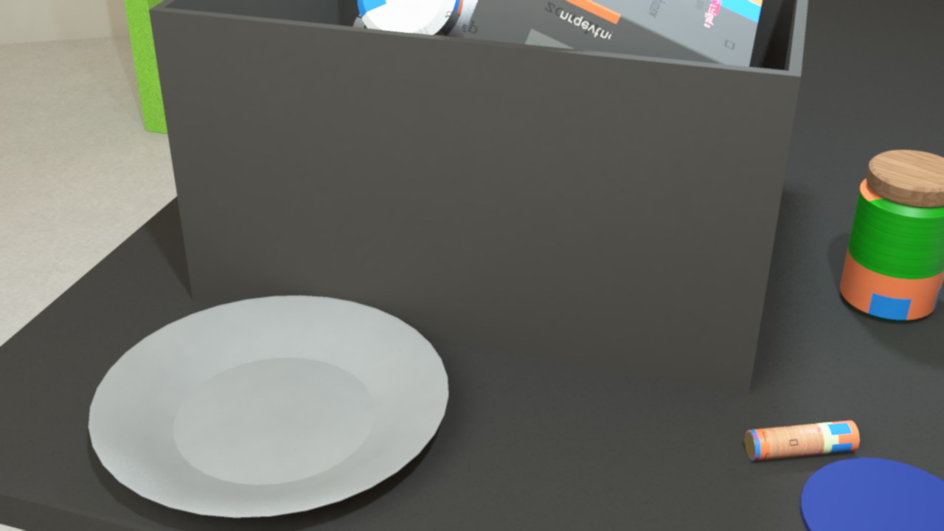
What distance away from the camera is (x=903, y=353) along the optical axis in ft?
2.54

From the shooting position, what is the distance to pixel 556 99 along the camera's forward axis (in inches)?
26.30

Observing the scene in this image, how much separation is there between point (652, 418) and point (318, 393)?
0.21m

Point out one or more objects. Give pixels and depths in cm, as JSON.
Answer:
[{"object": "battery", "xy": [802, 440], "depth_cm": 67.3}, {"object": "plate", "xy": [268, 406], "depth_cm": 71.8}]

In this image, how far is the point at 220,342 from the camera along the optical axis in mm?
763

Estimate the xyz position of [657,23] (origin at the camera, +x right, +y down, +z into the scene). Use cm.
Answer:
(10.9, -14.2, 66.6)

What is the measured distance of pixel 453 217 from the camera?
28.73 inches

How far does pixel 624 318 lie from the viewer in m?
0.73

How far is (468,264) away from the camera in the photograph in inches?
29.32

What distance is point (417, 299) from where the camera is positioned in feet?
2.53

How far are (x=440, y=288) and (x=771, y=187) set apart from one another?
0.752 ft

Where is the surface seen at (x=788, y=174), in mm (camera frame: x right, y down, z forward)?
(281, -81, 1005)

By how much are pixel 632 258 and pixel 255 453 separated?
10.25 inches

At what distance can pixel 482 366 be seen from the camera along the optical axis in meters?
0.76

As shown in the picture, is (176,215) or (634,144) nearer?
(634,144)

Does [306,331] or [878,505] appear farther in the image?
[306,331]

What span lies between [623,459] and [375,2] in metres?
0.34

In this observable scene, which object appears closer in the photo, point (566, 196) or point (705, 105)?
point (705, 105)
